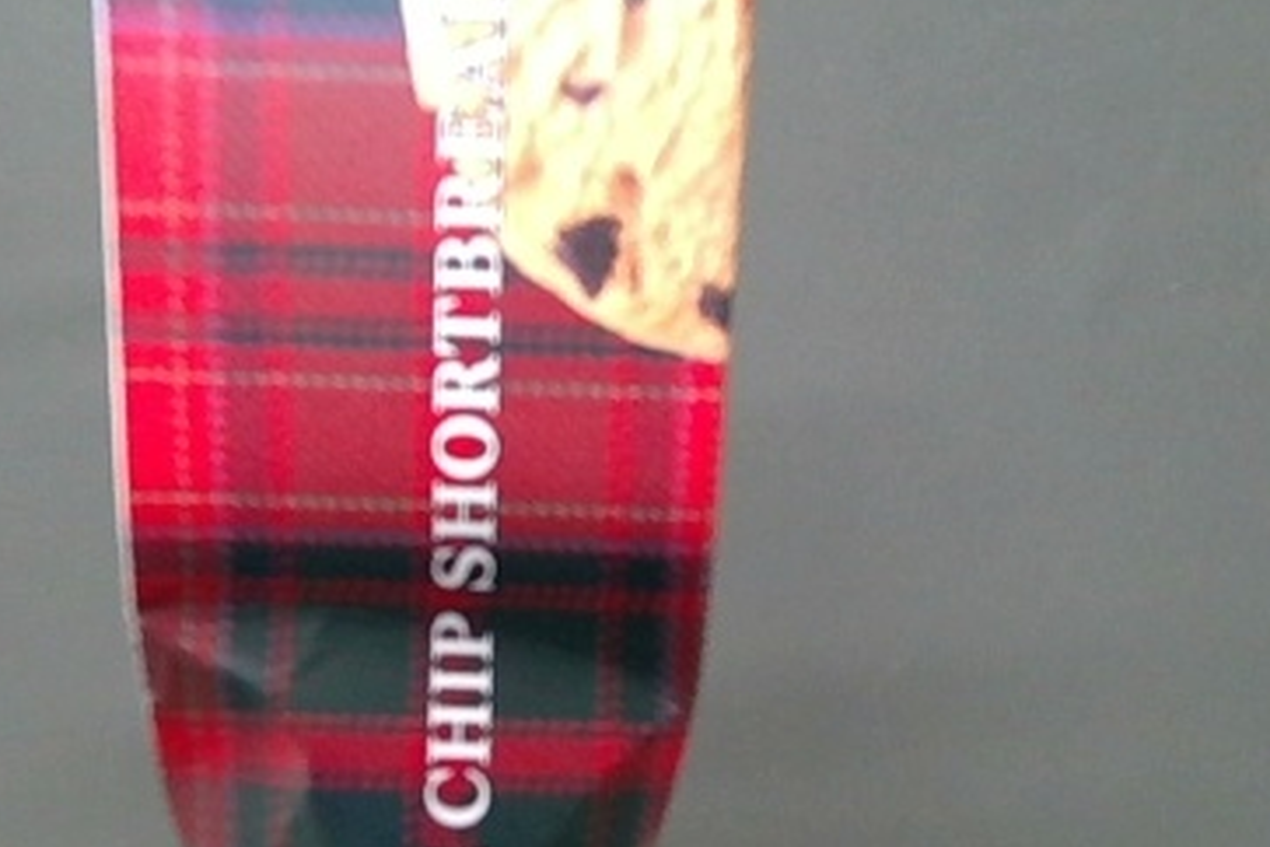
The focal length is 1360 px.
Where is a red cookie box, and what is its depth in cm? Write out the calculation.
Position in the image: (425, 600)
Endpoints: (131, 588), (708, 588)
Apparent span = 708 − 131 = 577 px
True span ≈ 3.6 cm
Distance from the camera = focal length × true span / apparent span = 1360 × 3.6 / 577 = 8.5 cm
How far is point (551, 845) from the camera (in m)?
0.086
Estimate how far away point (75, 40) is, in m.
0.388
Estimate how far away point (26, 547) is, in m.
0.418
